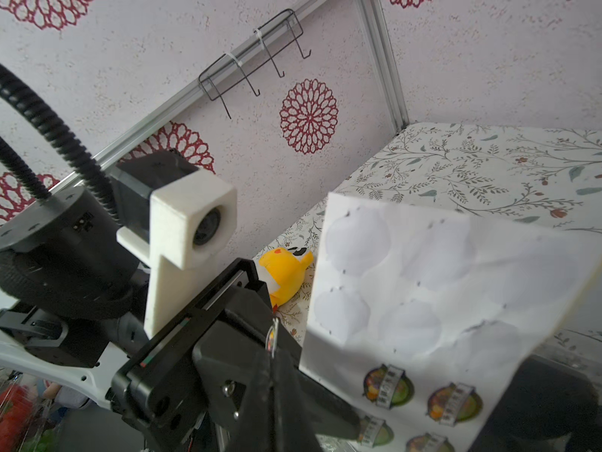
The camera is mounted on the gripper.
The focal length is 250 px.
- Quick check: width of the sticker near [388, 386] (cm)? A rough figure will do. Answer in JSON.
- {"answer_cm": 2}
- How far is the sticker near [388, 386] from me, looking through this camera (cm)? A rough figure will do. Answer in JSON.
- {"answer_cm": 11}
